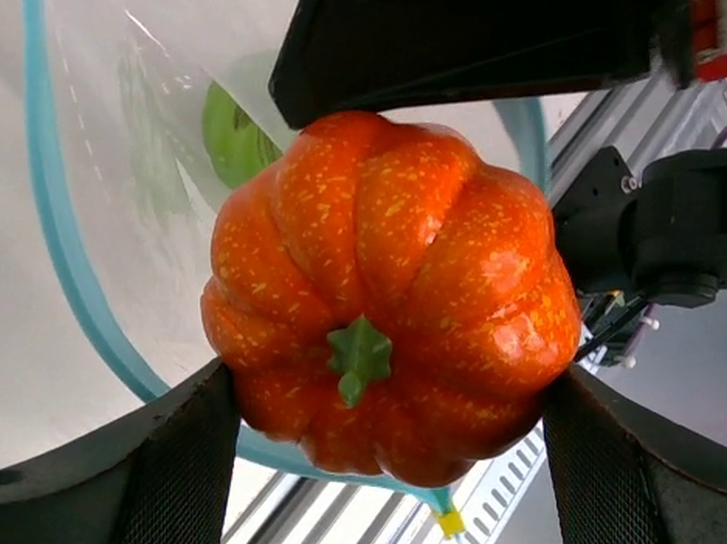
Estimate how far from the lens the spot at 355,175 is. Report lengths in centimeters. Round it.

around 11 centimeters

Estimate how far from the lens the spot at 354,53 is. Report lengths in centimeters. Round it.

around 13 centimeters

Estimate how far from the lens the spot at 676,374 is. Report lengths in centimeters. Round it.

around 52 centimeters

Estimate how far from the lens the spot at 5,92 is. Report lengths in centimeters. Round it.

around 28 centimeters

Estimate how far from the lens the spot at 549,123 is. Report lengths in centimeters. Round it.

around 46 centimeters

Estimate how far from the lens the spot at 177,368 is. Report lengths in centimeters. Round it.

around 31 centimeters

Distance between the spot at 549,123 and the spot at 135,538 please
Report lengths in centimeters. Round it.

around 44 centimeters

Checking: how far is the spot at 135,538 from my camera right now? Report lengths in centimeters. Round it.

around 9 centimeters

